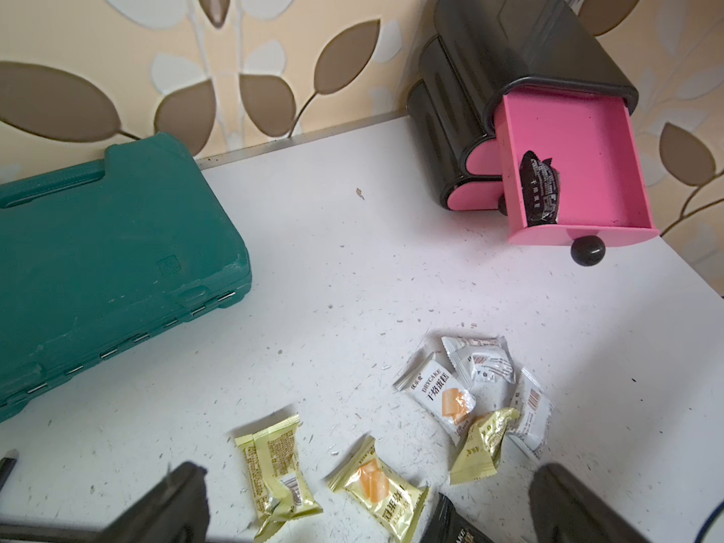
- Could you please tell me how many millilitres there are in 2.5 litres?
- 2,500 millilitres
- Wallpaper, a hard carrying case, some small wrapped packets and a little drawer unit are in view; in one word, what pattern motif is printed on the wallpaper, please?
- Leaves
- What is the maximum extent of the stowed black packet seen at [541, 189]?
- ~6.4cm
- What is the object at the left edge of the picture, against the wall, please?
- A green hard plastic case
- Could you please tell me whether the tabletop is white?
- Yes, it is white.
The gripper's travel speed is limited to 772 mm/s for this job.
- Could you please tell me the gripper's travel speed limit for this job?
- The gripper's travel speed is limited to 772 mm/s.
